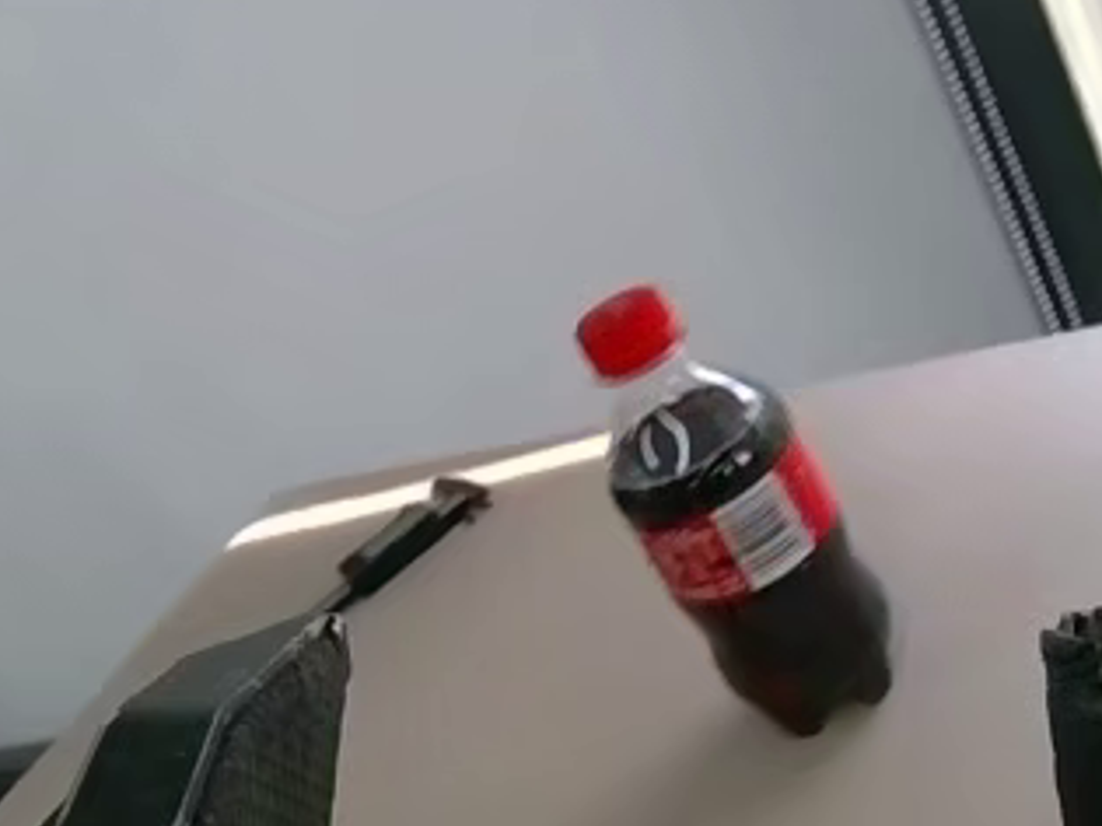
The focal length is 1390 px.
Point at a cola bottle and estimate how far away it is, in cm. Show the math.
Pixel: (722, 488)
Endpoints: (612, 296), (842, 705)
Size in pixels = sqrt((842 - 612)^2 + (705 - 296)^2) = 469 px
True size: about 14.5 cm
Depth = focal length * true size / size in pixels = 1390 * 14.5 / 469 = 43.0 cm
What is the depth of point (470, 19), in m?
0.834
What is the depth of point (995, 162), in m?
0.757
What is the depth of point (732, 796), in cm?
44.7
